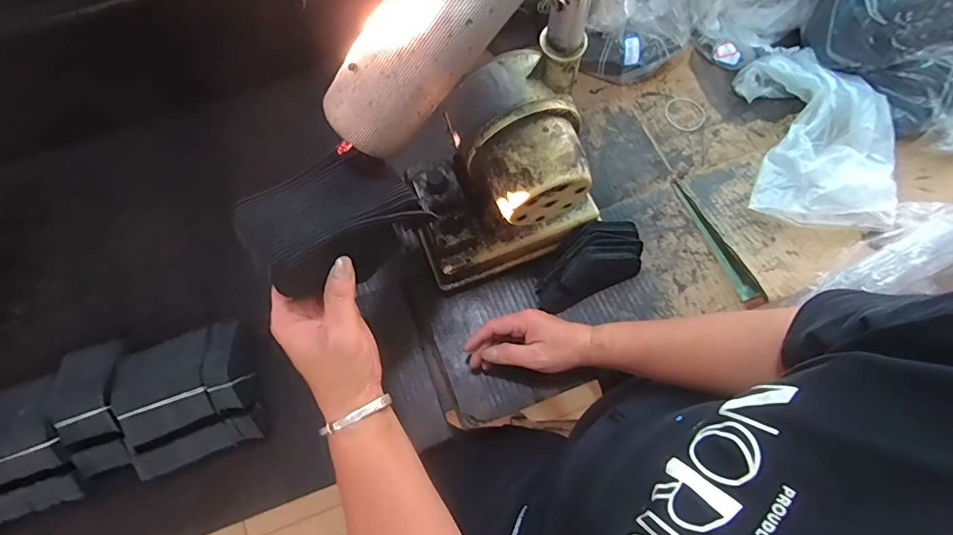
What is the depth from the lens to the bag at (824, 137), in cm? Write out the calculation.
Edge pixels: (809, 48), (809, 226)
Actual size across the line of sight ≈ 23.7 cm
Apparent size = 226 - 48 = 178 px
Focal length ≈ 460 px
Depth = focal length * actual size / apparent size = 460 * 23.7 / 178 = 61.2 cm
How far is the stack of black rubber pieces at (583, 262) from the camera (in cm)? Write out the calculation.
Edge pixels: (535, 293), (642, 242)
Actual size across the line of sight ≈ 14.4 cm
Apparent size = sqrt((642 - 535)^2 + (293 - 242)^2) = 119 px
Depth = focal length * actual size / apparent size = 460 * 14.4 / 119 = 55.7 cm
